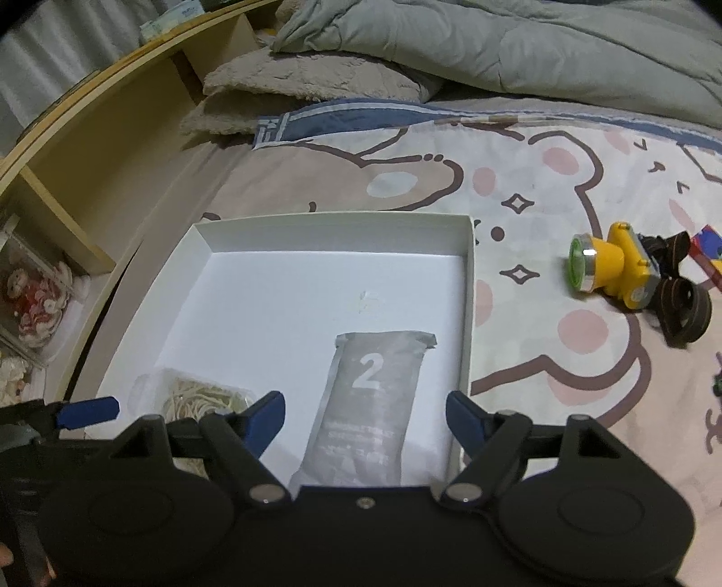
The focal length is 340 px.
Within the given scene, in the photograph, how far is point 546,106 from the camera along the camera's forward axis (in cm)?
44.0

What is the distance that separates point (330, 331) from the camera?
0.292m

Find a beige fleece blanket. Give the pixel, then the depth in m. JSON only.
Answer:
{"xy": [307, 86], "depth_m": 0.465}

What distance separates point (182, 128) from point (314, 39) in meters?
0.363

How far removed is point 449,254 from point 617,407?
0.662 feet

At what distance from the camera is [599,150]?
31.0 cm

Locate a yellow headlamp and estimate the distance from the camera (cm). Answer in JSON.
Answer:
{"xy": [609, 271], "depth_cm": 21.9}

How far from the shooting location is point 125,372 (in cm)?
27.2

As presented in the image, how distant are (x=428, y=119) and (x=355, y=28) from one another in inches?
8.67

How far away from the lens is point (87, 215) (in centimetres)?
53.3

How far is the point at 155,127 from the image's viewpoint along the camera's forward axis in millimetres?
668

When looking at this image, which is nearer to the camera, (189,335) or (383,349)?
(383,349)

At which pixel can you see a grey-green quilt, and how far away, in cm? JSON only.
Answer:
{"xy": [497, 45], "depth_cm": 41.8}

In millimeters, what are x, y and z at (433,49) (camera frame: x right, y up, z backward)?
(110, 445, -432)

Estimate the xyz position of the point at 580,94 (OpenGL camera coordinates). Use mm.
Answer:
(378, 390, -413)

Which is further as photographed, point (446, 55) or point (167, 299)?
point (446, 55)

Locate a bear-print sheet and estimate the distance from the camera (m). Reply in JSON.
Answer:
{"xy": [519, 190], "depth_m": 0.332}

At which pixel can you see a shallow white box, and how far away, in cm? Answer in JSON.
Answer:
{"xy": [334, 226], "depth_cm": 32.1}

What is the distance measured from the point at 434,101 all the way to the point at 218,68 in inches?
16.84

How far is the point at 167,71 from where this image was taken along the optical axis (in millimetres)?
643

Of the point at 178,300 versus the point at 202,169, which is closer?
the point at 178,300

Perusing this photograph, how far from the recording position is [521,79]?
0.441m
